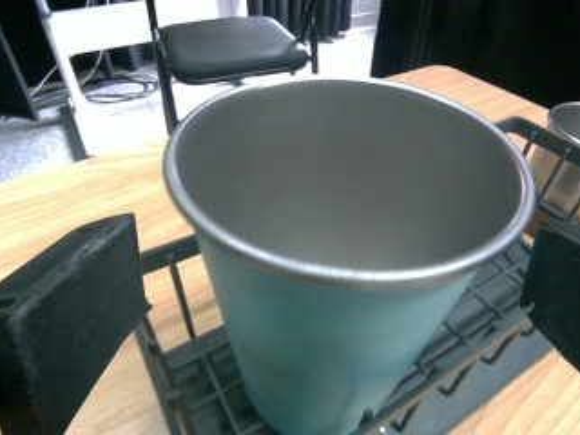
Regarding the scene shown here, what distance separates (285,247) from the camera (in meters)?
0.16

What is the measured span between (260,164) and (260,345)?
0.196 feet

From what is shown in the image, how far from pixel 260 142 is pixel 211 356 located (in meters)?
0.12

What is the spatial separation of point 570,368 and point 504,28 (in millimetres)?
1396

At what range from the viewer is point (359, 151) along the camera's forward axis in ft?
0.45

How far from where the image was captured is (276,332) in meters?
0.09

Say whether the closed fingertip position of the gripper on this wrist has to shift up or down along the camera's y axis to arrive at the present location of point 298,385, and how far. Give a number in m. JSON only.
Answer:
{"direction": "down", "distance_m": 0.037}

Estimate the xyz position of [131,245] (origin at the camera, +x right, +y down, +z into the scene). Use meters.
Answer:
(-0.033, 0.006, 0.081)

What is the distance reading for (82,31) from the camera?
4.761ft

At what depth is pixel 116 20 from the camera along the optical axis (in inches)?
58.27

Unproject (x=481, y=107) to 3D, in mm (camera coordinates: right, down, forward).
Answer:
(225, -129, 457)

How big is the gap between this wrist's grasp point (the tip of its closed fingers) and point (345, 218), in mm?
42

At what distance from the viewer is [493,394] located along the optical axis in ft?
0.65

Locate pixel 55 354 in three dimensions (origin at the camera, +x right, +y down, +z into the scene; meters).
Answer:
(-0.037, 0.021, 0.062)

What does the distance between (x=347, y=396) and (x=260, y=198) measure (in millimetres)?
68

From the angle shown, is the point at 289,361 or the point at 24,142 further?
the point at 24,142

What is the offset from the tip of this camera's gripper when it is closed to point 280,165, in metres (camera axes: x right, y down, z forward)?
(-0.015, -0.025, 0.022)

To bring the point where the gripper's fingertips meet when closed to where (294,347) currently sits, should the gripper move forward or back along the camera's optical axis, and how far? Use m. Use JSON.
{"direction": "back", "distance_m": 0.025}

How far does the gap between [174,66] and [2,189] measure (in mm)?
730

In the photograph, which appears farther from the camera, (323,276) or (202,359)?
(202,359)

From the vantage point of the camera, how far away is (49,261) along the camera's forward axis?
0.07 meters

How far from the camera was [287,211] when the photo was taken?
5.81 inches

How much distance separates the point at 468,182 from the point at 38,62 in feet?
6.71

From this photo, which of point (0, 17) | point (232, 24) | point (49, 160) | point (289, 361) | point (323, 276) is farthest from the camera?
point (0, 17)

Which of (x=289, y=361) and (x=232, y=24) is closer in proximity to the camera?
(x=289, y=361)

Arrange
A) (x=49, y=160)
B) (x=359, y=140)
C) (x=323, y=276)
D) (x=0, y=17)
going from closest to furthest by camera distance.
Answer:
(x=323, y=276) → (x=359, y=140) → (x=49, y=160) → (x=0, y=17)

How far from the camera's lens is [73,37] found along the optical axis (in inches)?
56.96
